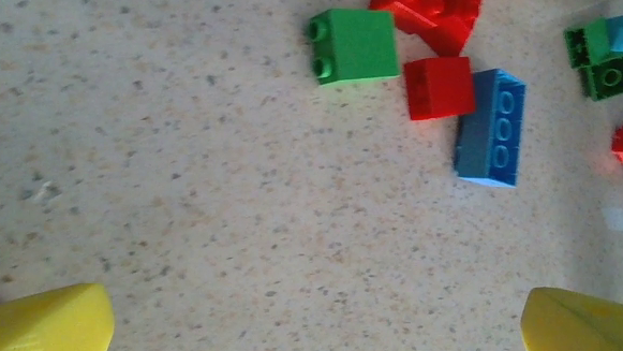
> Which side border of the image, right or left, has more space between it and the light blue lego at (487, 149)? Return JSON.
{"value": "left"}
> Which way would a fan aimed from the light blue lego at (487, 149) at the green brick at (354, 41) push the air, left or right as seen by the camera? Return JSON.
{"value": "left"}
> If the picture were mirrored top-to-bottom, would the green brick at (354, 41) then sit nearer the bottom edge than the light blue lego at (487, 149)? Return JSON.
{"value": "yes"}
